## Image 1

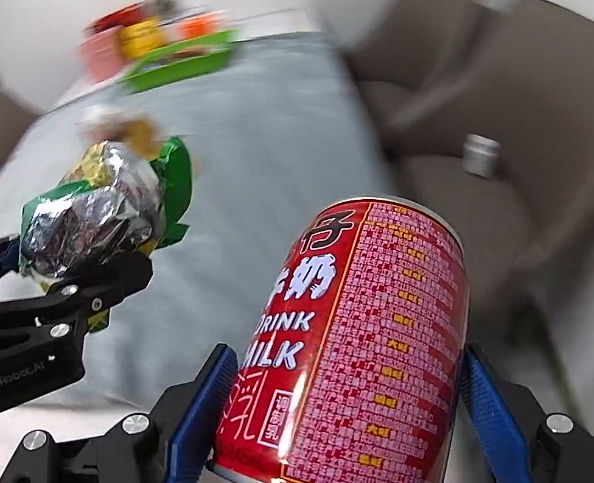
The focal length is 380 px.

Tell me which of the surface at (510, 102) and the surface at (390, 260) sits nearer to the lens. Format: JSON {"value": "surface at (390, 260)"}
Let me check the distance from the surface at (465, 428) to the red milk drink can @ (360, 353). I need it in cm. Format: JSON {"value_cm": 20.8}
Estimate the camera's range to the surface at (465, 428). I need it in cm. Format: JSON {"value_cm": 22.8}
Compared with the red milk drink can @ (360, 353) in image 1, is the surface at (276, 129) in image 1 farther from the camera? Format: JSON {"value": true}
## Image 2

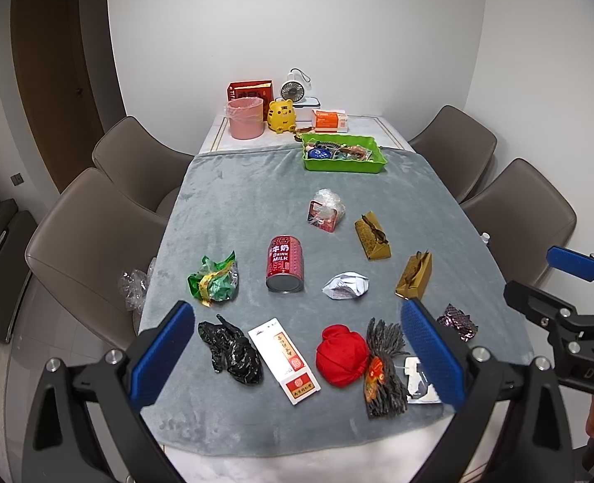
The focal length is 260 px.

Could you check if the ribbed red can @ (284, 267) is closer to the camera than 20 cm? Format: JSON {"value": false}
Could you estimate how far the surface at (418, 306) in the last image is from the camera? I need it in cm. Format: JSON {"value_cm": 10.0}
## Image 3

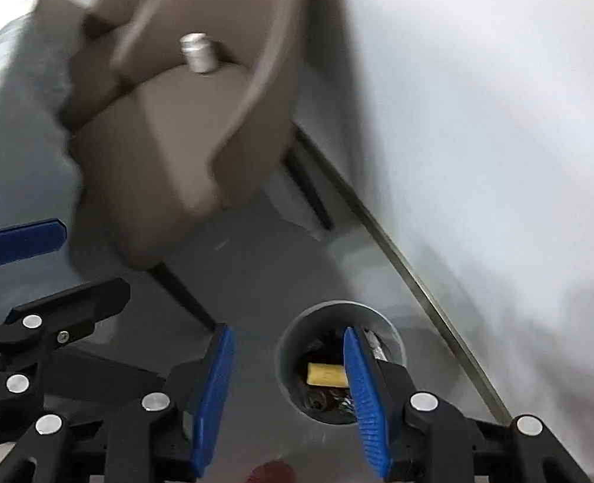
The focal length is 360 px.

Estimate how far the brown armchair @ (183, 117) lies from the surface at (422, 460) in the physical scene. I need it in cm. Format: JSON {"value_cm": 72.0}
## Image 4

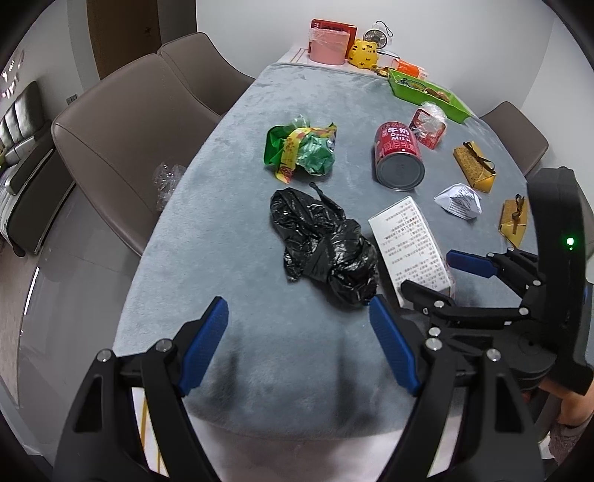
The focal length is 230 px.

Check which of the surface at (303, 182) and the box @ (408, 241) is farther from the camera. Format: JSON {"value": "surface at (303, 182)"}
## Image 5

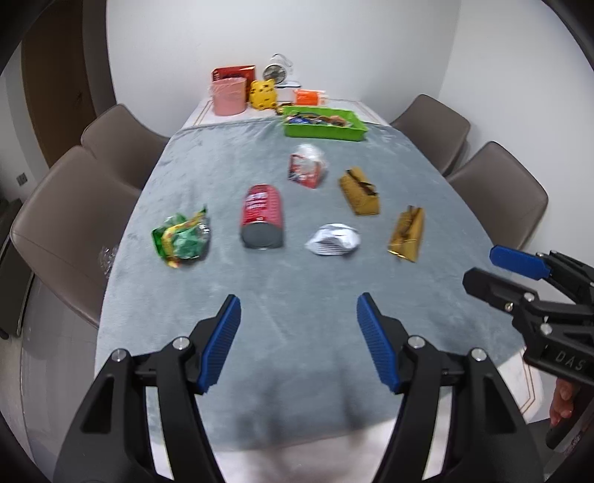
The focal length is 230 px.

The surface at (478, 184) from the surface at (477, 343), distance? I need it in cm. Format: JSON {"value_cm": 78.7}
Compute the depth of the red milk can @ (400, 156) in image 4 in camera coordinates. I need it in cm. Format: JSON {"value_cm": 24.1}
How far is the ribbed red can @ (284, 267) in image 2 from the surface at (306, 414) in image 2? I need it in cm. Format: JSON {"value_cm": 24.3}
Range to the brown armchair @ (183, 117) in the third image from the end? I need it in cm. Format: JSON {"value_cm": 67.0}
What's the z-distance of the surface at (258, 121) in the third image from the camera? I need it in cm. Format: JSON {"value_cm": 51.4}
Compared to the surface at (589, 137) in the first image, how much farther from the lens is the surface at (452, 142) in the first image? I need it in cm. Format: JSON {"value_cm": 33.2}
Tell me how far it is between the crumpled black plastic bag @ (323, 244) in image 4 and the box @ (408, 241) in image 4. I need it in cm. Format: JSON {"value_cm": 7.7}
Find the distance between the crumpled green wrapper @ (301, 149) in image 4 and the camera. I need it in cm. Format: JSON {"value_cm": 23.4}
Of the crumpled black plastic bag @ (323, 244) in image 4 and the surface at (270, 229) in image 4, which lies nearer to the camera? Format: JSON {"value": "crumpled black plastic bag @ (323, 244) in image 4"}
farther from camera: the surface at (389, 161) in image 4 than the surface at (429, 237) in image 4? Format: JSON {"value": true}
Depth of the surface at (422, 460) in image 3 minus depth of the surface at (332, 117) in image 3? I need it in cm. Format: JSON {"value_cm": -75.7}
